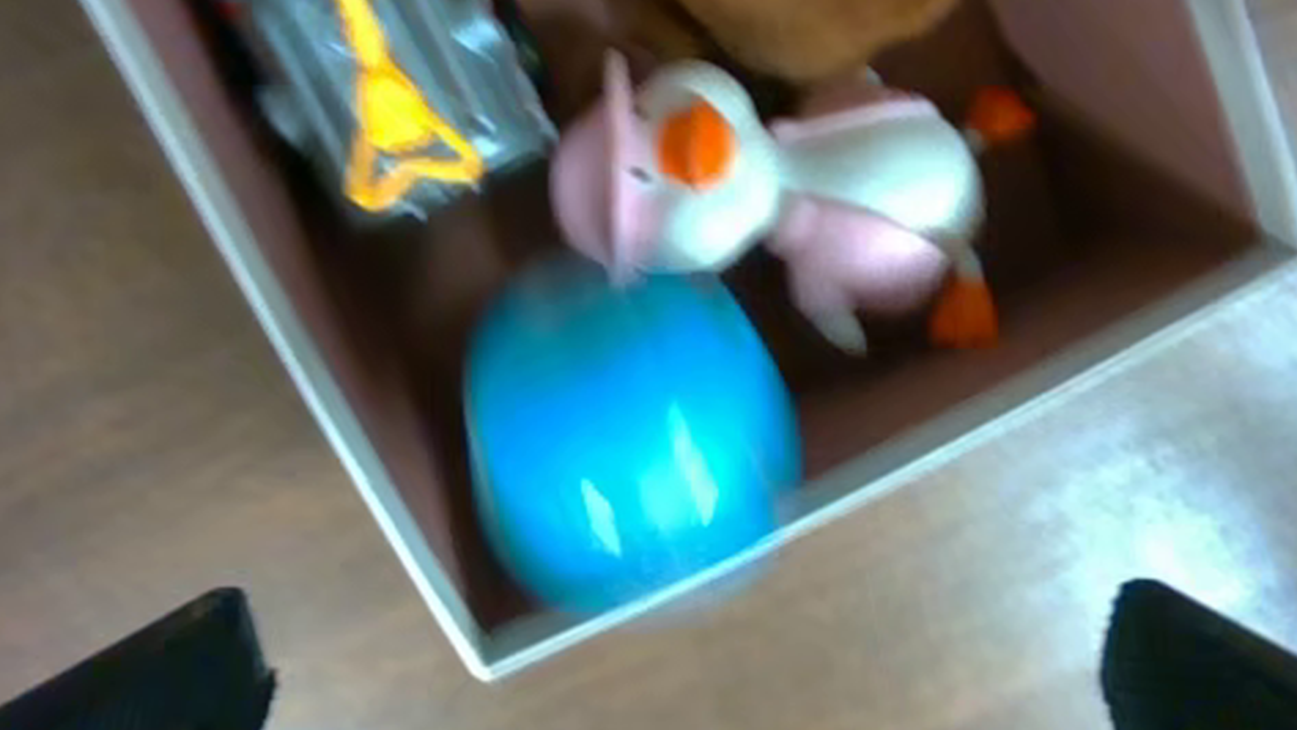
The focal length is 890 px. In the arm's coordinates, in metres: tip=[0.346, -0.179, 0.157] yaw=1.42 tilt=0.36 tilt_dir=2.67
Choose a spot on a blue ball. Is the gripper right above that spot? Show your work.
Blue ball: at (626, 393)
Where the gripper would land: (641, 450)
Error right in the image ~ -0.002 m
Error up in the image ~ 0.010 m
Image right, in the arm's axes = (cos(yaw), sin(yaw)) = (cos(1.42), sin(1.42)) = (0.150, 0.989)
Image up, in the arm's axes = (-sin(yaw), cos(yaw)) = (-0.989, 0.150)
Move = error right * image right + error up * image up = -0.002 * (0.150, 0.989) + 0.010 * (-0.989, 0.150) = (-0.010, 0.000) m
Target = tip + move = (0.346, -0.179) + (-0.010, 0.000) = (0.336, -0.179) m
Distance to move = sqrt((-0.010)**2 + 0.000**2) = 0.010 m
Lined up (within 0.02 m)? 0.010 < 0.02, so yes
